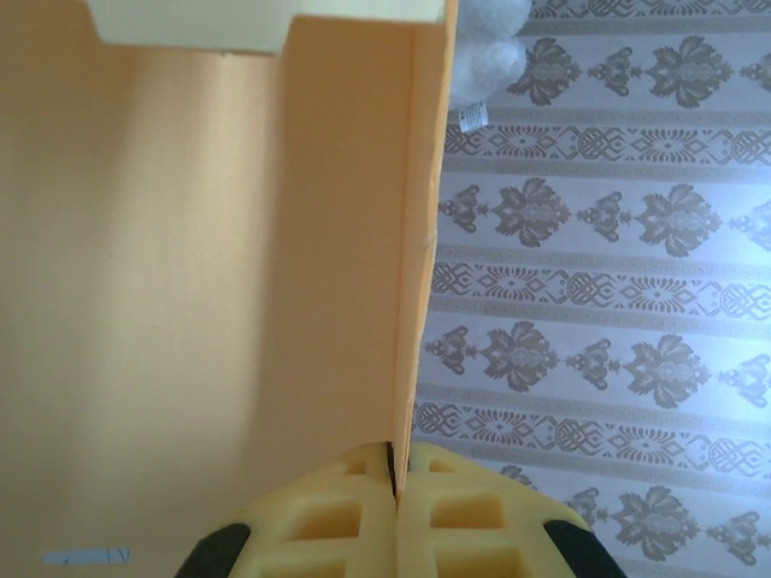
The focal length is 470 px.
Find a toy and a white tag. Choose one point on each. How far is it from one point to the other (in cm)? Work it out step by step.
Toy: pixel (488, 41), depth ≈ 33.0 cm
White tag: pixel (472, 114), depth ≈ 41.7 cm
Difference across the image ≈ 2.1 cm
Depth difference = 41.7 − 33.0 = 8.7 cm
Total distance = √(difference across the image² + depth difference²) = √(2.1² + 8.7²) = 8.9 cm
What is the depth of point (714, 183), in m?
0.435
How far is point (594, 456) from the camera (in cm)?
44.4
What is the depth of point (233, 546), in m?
0.058
